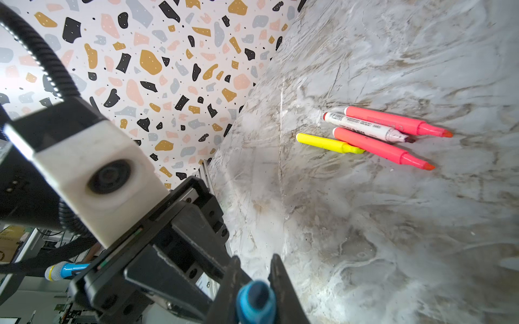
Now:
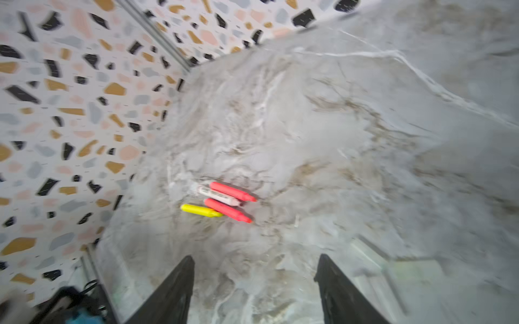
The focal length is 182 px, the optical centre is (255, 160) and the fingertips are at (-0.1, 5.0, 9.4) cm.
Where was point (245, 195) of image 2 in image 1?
[420, 127]
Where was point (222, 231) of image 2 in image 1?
[359, 174]
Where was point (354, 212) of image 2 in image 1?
out of view
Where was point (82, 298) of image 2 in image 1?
[209, 198]
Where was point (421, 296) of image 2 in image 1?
out of view
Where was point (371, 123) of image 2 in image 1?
out of view
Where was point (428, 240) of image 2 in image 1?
out of view
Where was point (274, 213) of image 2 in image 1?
[506, 163]
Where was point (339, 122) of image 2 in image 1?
out of view
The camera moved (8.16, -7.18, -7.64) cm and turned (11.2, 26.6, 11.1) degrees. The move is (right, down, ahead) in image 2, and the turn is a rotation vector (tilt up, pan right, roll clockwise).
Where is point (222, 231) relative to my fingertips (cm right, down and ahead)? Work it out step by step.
Match in image 1: (359, 174)
Lens distortion: small
Without the rotation = (359, 174) rotated by (-11.2, -26.6, -11.1) degrees = (270, 196)
Disparity in x = 270 - 222 = 48 px
Pixels from centre = 270 - 255 = 15 px
Depth = (focal length × move right - pixels from centre × move ahead) / disparity = (182 × 8.16 - 15 × (-7.64)) / 48 = (1485.12 - (-114.6)) / 48 = 1599.72 / 48 = 33.3 cm
Right of the camera ≈ -6.1 cm
Down from the camera ≈ 12.2 cm
Offset = (right, down, depth) - fingertips = (-6.1, 12.2, 33.3) - (-0.1, 5.0, 9.4) = (-6.0, 7.2, 23.9) cm
Between the fingers? no
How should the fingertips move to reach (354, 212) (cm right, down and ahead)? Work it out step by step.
Match in image 1: out of view, so can't triangulate
Estimated depth ≈ 23.1 cm
Right of the camera ≈ 12.5 cm
Down from the camera ≈ 6.2 cm
Offset = (right, down, depth) - fingertips = (12.5, 6.2, 23.1) - (-0.1, 5.0, 9.4) = (12.6, 1.2, 13.7) cm
Between the fingers? no
